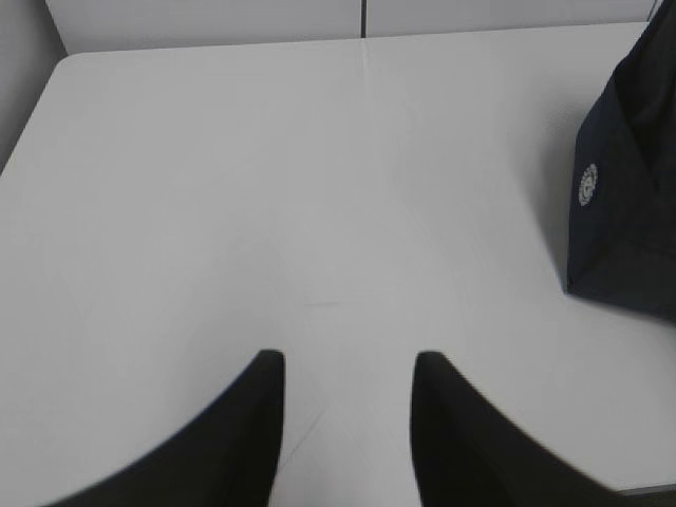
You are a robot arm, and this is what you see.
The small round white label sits 36.6 centimetres from the gripper's fingertips.
